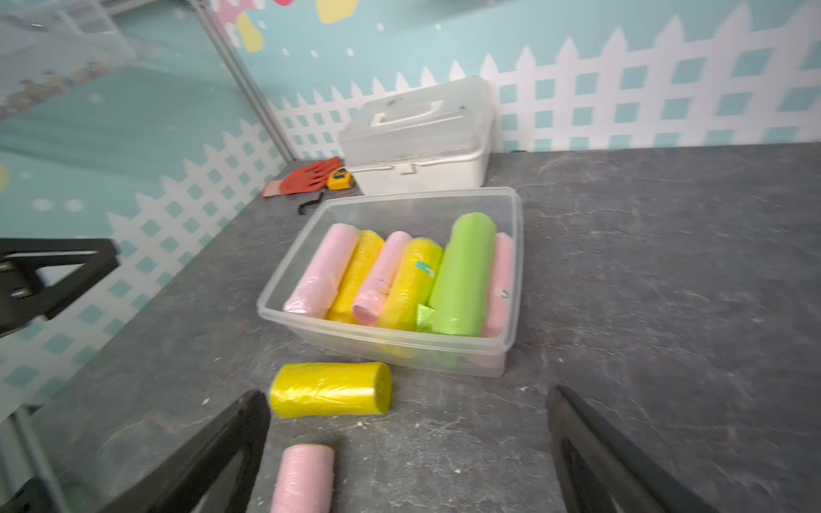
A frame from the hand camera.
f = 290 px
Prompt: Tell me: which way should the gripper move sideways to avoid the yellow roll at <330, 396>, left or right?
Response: Right

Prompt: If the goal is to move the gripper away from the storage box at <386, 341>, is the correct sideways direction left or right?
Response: Right

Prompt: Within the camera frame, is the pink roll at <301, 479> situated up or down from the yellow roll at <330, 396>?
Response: Down

